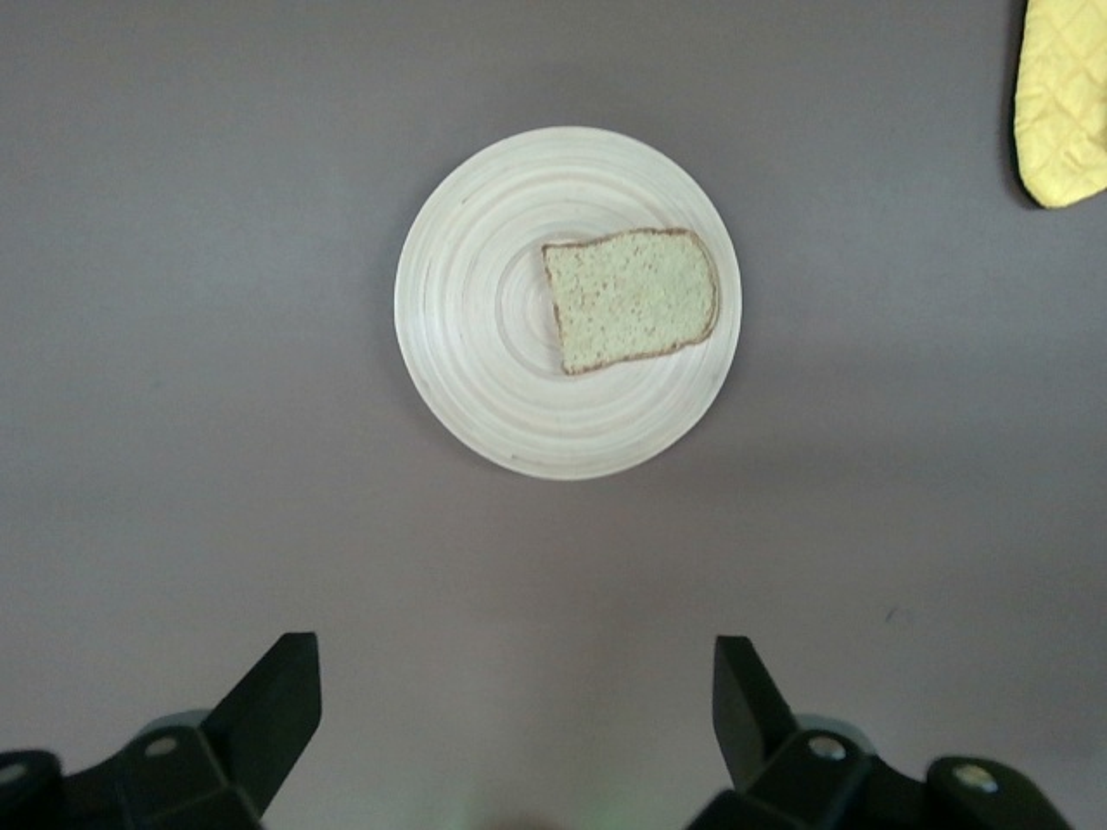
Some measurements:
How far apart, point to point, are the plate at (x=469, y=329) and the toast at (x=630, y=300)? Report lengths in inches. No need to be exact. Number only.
6
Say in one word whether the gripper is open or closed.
Open
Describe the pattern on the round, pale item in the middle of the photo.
It has a pattern of concentric rings.
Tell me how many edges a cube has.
A cube has 12 edges.
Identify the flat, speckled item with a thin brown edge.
It is a slice of bread.
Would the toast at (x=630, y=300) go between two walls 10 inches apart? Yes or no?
yes
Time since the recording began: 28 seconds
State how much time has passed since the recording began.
28 seconds have passed since the recording began.
